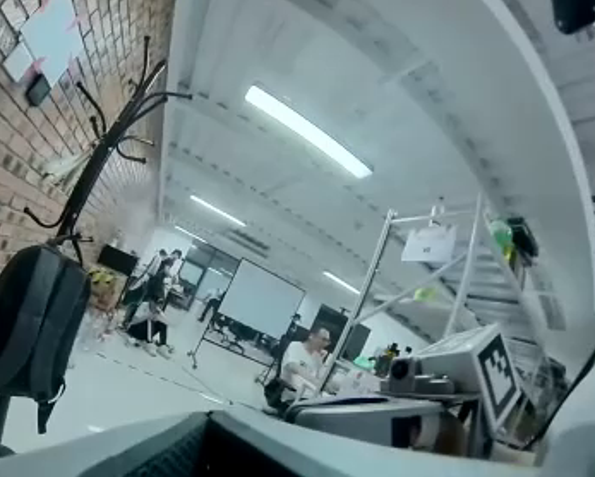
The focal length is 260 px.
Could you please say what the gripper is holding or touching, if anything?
The gripper does not appear to be holding anything.

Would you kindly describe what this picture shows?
A tilted view of a bright indoor workspace with a brick wall, a coat stand, a white screen, several people and a cluttered work area under ceiling lights.

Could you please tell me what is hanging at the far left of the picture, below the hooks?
A dark backpack

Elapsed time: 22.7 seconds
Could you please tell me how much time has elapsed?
The elapsed time is 22.7 seconds.

The backpack at pixel (24,323): less than 0.8 meters from camera?
Yes.

